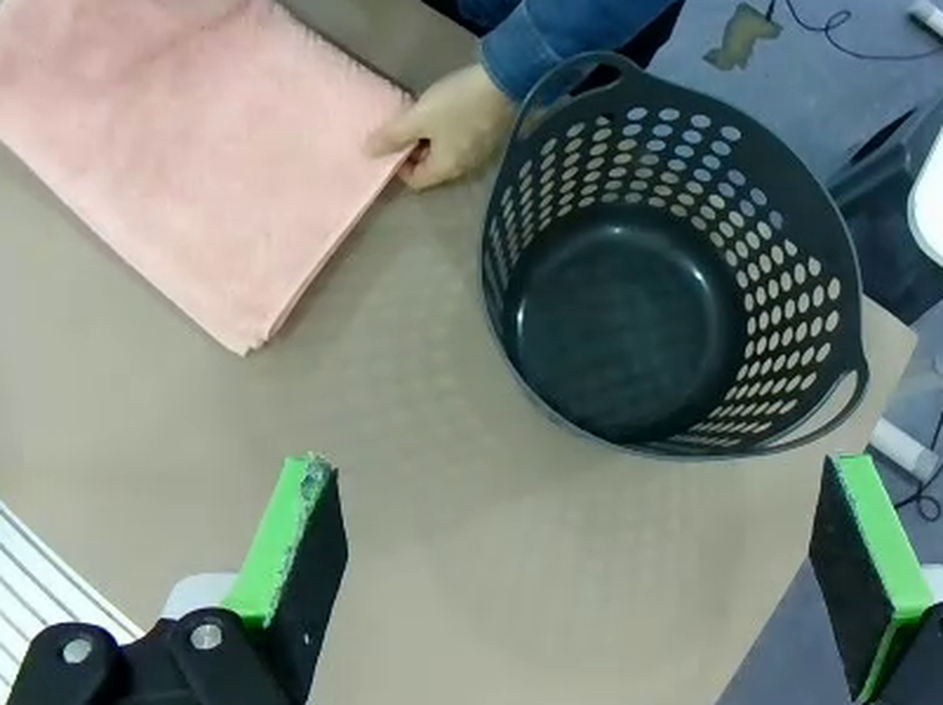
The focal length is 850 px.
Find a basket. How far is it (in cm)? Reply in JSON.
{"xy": [671, 283], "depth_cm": 72.8}
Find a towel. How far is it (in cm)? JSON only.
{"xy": [163, 95], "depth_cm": 69.2}
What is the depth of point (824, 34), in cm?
190.4
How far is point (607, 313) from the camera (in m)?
0.71
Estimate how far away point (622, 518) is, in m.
0.67
